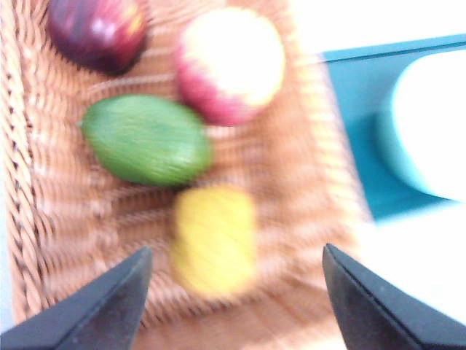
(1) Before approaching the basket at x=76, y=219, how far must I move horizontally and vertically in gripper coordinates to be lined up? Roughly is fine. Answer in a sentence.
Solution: Aligning the claw with the basket at x=76, y=219 in the gripper's frame takes 11 cm left and 3 cm down.
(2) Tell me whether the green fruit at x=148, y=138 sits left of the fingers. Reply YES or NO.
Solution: YES.
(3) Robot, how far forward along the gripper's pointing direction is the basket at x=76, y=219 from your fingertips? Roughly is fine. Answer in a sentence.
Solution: The forward distance from the fingertips along the gripper's axis to the basket at x=76, y=219 is 9 cm.
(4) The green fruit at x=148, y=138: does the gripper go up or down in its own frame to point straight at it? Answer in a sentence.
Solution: In the gripper's own frame, pointing straight at the green fruit at x=148, y=138 requires the gripper to move up.
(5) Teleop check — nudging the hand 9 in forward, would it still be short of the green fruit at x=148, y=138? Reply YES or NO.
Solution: NO.
